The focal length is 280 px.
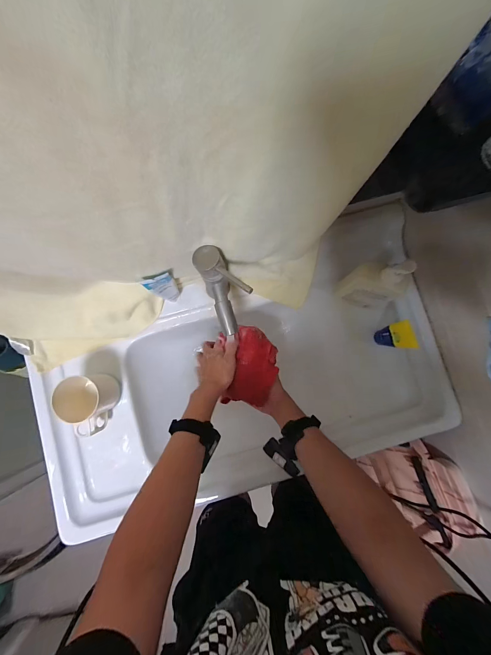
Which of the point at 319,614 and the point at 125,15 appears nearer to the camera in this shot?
the point at 125,15

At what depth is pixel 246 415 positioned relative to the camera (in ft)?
2.151

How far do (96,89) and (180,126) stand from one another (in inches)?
2.24

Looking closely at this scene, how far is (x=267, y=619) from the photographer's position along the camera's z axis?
28.7cm

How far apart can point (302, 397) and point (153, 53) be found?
0.579 m

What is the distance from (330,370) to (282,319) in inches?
6.10

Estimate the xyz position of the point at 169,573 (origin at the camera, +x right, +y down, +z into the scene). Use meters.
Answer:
(-0.083, 0.268, 0.303)

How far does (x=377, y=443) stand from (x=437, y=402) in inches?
5.72

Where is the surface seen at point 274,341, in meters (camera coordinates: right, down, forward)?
(0.068, 0.033, 0.659)

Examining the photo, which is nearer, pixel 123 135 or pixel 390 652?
pixel 123 135

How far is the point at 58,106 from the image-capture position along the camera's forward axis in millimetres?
153

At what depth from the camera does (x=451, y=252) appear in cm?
50.8

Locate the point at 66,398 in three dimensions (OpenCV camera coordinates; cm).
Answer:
(-31.1, 12.2, 48.4)

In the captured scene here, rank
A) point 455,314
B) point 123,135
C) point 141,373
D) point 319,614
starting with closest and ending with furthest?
point 123,135 < point 319,614 < point 455,314 < point 141,373

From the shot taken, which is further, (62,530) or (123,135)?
(62,530)

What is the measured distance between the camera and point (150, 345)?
62.7 cm

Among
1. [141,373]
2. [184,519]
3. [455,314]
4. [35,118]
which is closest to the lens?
[35,118]

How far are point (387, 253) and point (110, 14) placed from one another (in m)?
0.564

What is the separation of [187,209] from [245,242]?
0.138 meters

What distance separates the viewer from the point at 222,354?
20.38 inches

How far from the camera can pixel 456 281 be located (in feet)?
1.654

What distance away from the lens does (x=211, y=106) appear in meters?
0.187

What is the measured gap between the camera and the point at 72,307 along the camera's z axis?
0.524m
